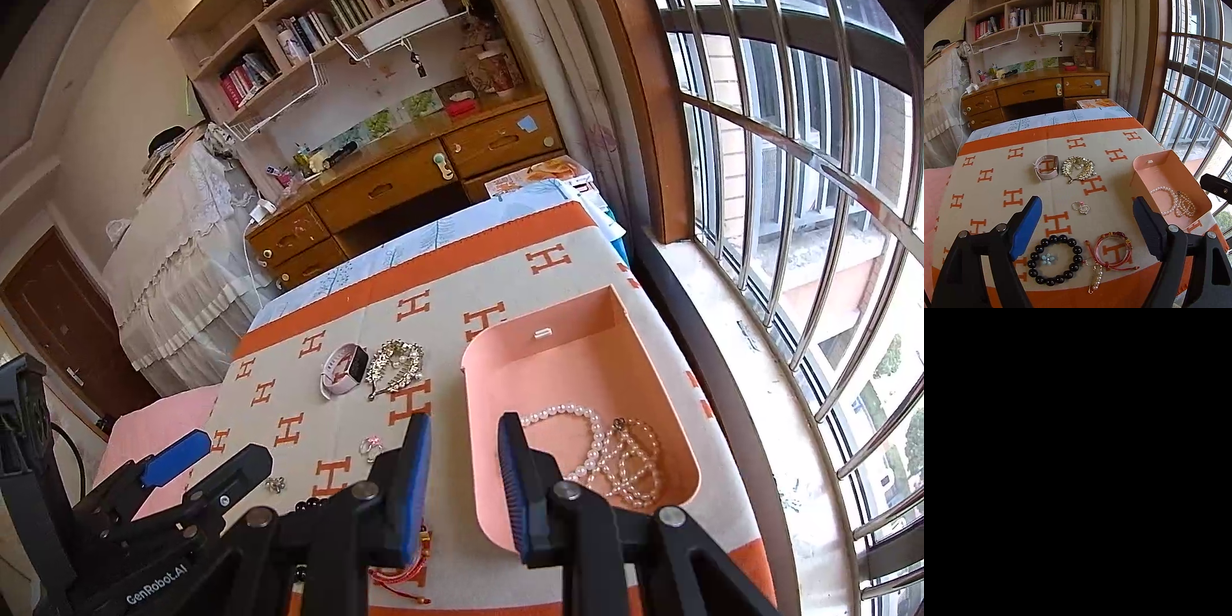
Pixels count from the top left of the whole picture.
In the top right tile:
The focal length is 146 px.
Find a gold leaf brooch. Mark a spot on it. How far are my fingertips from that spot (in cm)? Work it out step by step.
Where the fingertips would meet: at (1085, 198), depth ~ 13.1 cm
Gold leaf brooch: at (1078, 167), depth ~ 33.3 cm
Ahead = object depth - fingertip depth = 33.3 - 13.1 = 20.2 cm
Right of the fingertips ~ -1.6 cm
Down from the fingertips ~ -2.0 cm
Distance = sqrt(ahead**2 + right**2 + down**2) = sqrt(20.2**2 + (-1.6)**2 + (-2.0)**2) = 20.4 cm
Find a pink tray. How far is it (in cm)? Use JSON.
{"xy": [1143, 166], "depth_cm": 32.0}
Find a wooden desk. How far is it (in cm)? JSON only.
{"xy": [1039, 90], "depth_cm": 91.3}
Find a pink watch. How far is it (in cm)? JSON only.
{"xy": [1047, 167], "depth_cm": 33.8}
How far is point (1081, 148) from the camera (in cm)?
38.7
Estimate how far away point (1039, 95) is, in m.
0.94
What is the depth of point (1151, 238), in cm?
7.3
